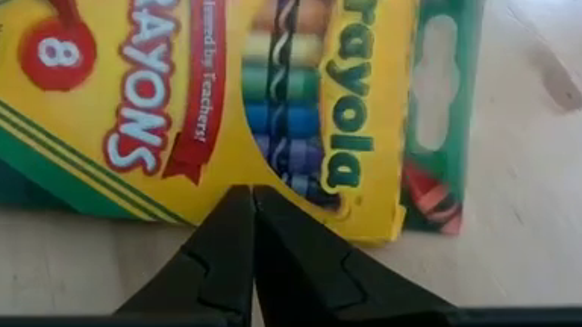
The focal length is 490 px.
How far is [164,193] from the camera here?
0.104 m

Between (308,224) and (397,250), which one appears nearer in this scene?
(308,224)

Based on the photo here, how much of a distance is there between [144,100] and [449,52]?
0.070 meters

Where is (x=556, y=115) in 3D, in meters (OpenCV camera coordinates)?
(0.062, -0.012, 0.128)

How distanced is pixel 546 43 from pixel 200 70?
0.300 feet

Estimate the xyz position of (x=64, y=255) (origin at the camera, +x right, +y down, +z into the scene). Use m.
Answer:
(-0.048, 0.020, 0.101)

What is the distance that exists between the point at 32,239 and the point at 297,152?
6.0cm

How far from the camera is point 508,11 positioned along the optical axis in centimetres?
14.0

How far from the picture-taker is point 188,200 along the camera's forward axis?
0.105m

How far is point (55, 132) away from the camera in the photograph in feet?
0.327

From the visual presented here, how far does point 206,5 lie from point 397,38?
0.042 metres

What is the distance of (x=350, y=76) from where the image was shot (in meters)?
0.108

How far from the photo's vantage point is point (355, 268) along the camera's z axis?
7.4 centimetres

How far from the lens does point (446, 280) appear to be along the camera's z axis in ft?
0.360

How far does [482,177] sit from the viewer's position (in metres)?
0.117

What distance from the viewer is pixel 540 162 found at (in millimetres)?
122

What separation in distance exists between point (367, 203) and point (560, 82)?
0.063 metres

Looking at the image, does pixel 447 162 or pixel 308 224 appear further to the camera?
pixel 447 162

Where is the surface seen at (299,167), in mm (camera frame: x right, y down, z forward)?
(1, 1, 107)
